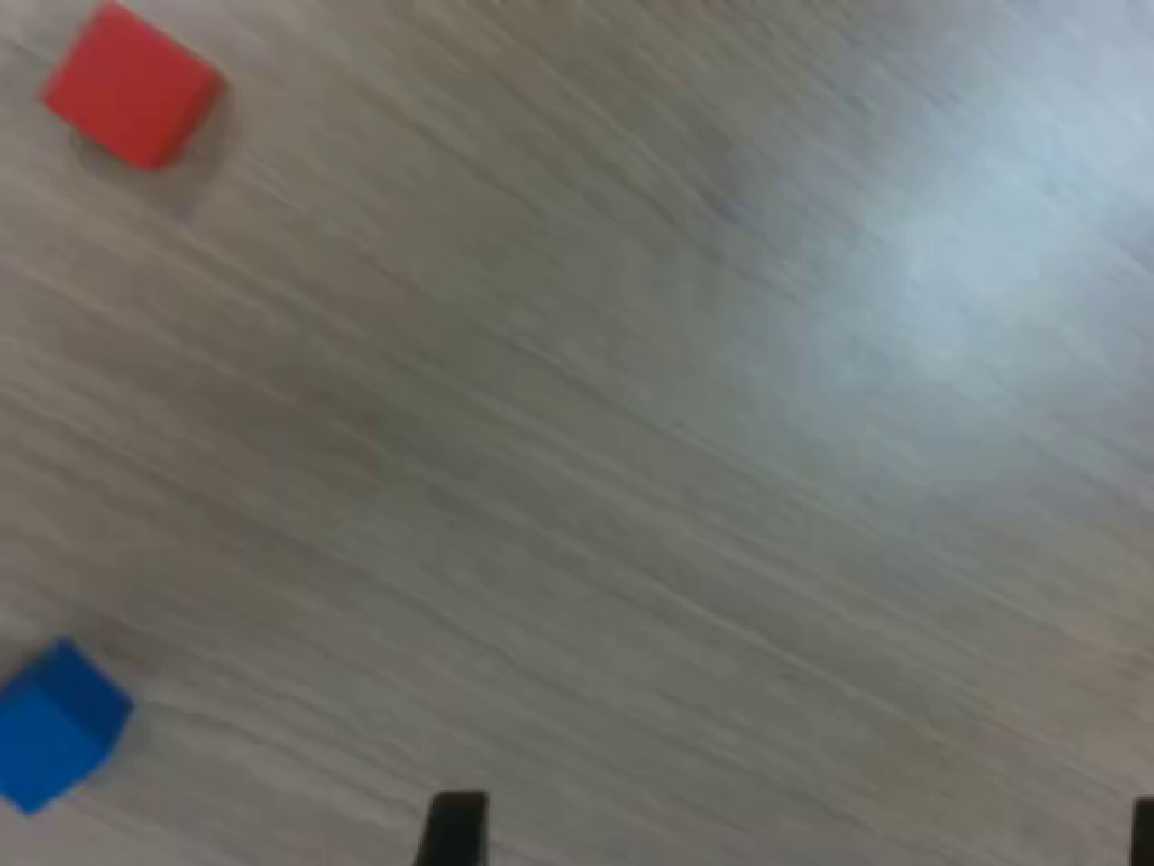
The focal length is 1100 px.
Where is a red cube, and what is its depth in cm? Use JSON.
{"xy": [130, 89], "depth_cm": 22.8}
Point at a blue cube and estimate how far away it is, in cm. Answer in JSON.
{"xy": [62, 711], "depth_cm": 25.7}
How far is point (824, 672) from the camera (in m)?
0.319
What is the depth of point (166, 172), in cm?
25.7
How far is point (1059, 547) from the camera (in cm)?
32.2
